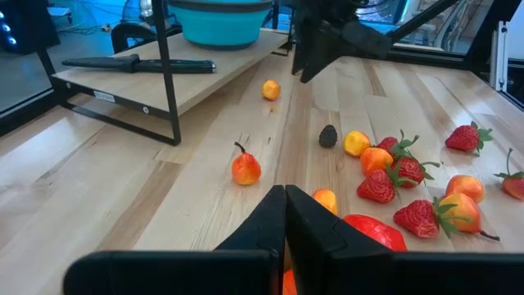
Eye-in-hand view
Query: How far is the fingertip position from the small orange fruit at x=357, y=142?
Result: About 22.9 centimeters from the small orange fruit at x=357, y=142.
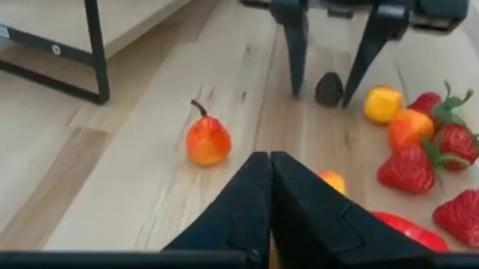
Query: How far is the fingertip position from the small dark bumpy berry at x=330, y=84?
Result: About 23.5 centimeters from the small dark bumpy berry at x=330, y=84.
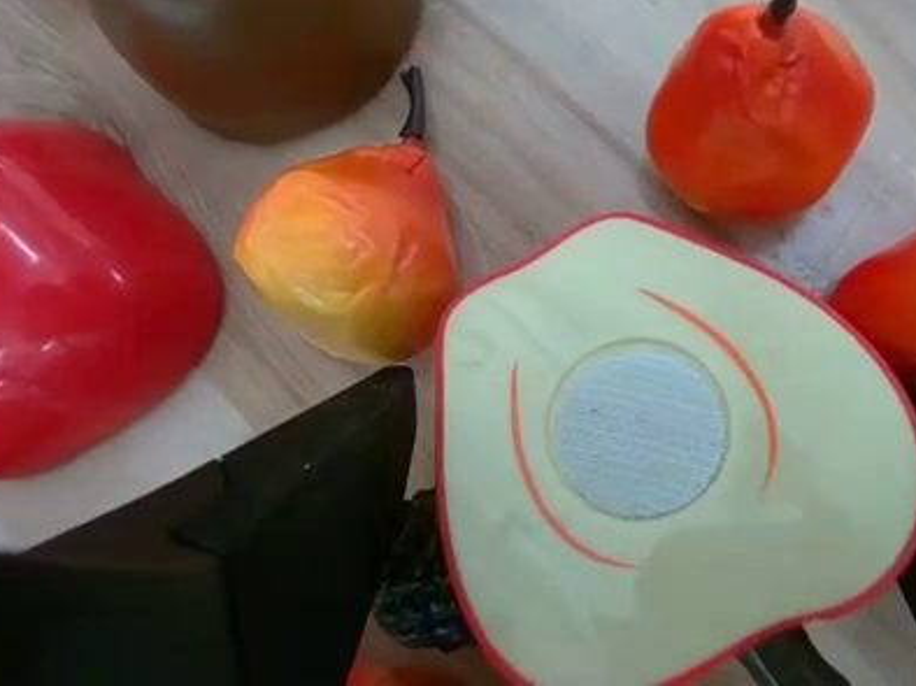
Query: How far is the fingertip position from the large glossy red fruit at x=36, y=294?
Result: About 9.1 centimeters from the large glossy red fruit at x=36, y=294.
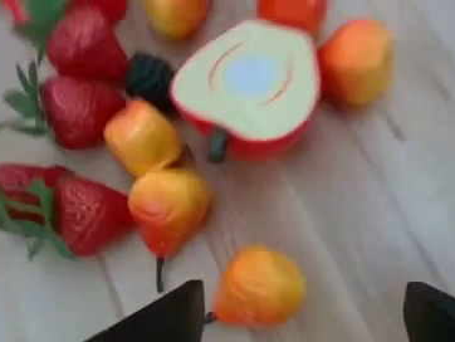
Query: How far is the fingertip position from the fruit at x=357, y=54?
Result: About 9.7 centimeters from the fruit at x=357, y=54.
